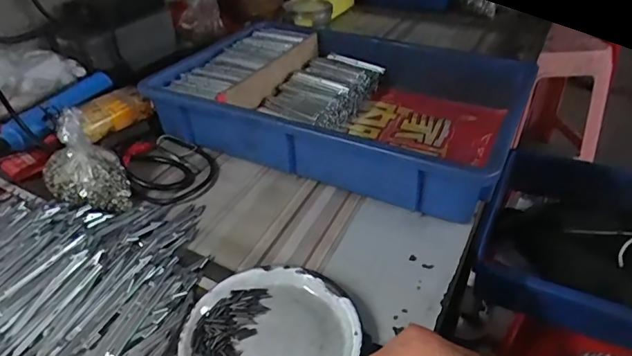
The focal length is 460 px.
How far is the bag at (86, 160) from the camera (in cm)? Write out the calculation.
Opposite edges: (59, 117), (131, 206)
Real size ≈ 12.2 cm
Size in the image = √((131 - 59)² + (206 - 117)²) = 114 px
Distance = focal length × real size / size in the image = 460 × 12.2 / 114 = 49.2 cm
